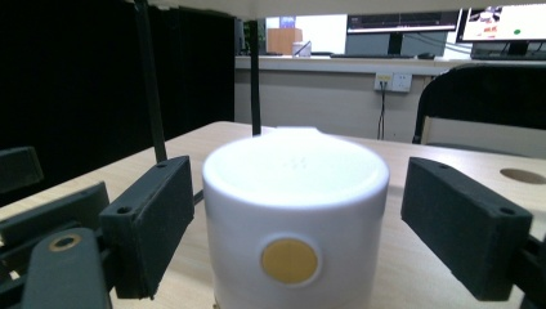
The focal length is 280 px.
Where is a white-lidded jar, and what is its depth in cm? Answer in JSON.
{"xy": [295, 213], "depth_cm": 6.7}
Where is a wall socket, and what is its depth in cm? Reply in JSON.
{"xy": [393, 81], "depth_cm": 138.4}
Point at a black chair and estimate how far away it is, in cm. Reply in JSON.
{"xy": [489, 97], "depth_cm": 74.1}
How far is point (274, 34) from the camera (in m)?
4.326
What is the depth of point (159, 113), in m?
0.248
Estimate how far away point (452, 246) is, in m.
0.077
